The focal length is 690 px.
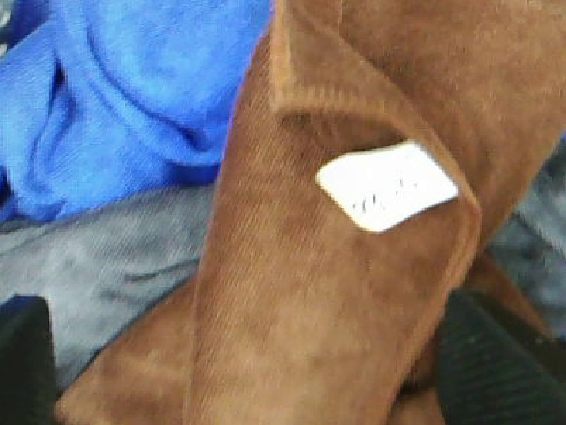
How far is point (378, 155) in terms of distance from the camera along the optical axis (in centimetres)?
19.3

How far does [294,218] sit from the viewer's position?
0.21 metres

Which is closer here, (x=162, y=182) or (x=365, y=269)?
(x=365, y=269)

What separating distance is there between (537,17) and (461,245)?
0.09m

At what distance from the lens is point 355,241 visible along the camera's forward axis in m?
0.21

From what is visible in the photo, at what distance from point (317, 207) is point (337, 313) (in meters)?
0.03

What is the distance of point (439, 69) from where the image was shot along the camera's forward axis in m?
0.23

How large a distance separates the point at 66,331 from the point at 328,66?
0.13m

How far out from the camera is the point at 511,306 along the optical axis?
23.8 cm

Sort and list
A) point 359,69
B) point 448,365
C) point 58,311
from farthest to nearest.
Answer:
point 58,311
point 359,69
point 448,365

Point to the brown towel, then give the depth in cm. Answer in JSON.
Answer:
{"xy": [387, 51], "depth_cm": 23.1}

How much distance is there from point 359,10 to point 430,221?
7.7cm

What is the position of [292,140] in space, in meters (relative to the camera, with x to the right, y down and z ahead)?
(0.003, -0.022, 0.211)

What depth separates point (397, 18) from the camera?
23.4 centimetres

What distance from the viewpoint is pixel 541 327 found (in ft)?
0.80

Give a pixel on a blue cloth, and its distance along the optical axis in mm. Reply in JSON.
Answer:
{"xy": [120, 78], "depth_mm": 233}

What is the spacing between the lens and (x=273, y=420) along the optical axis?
206 millimetres

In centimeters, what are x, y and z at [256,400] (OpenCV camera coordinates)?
(-0.8, 5.4, 20.6)

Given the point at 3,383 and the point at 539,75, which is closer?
the point at 3,383
